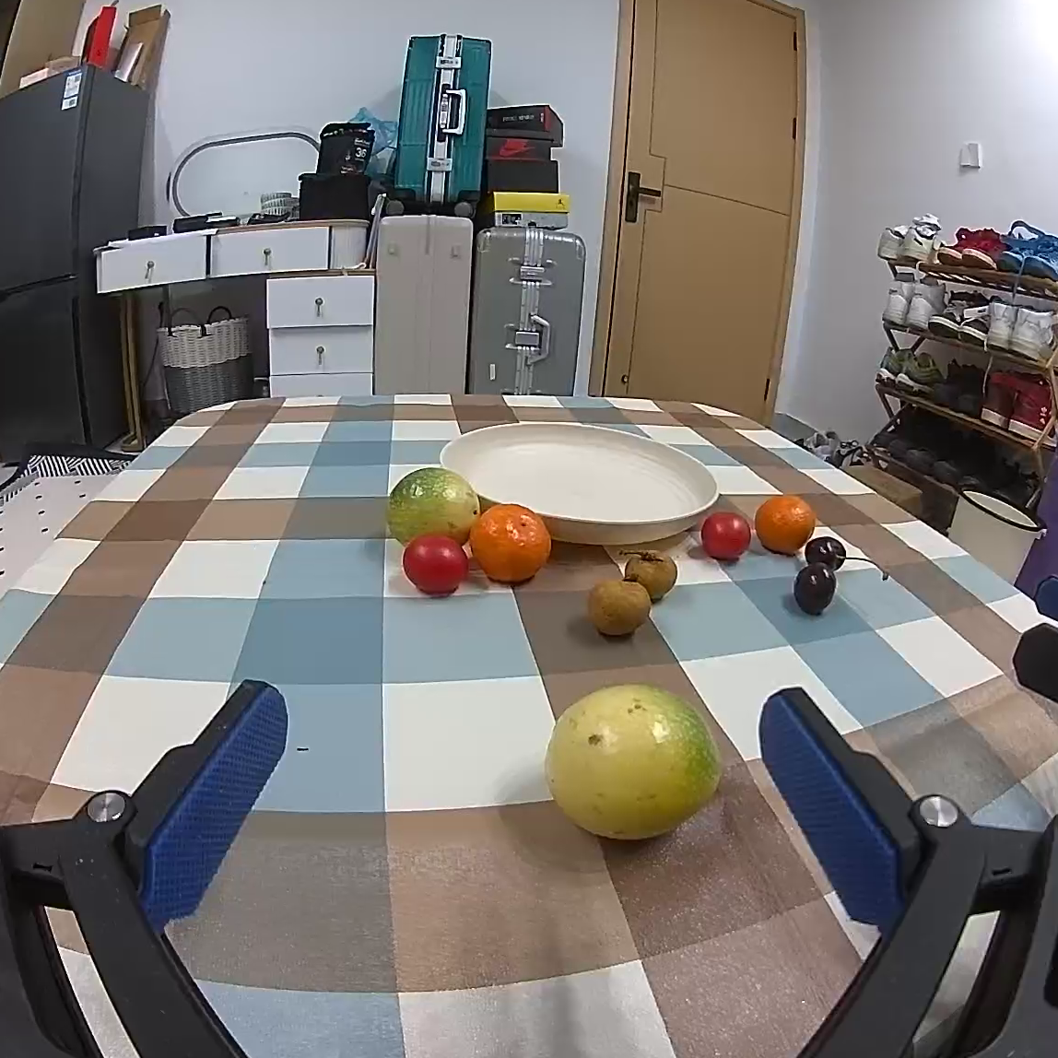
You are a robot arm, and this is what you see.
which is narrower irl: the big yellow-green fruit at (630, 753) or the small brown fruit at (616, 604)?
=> small brown fruit
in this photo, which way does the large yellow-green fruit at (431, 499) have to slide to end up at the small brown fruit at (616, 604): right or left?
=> right
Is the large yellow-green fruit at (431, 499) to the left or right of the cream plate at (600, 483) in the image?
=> left
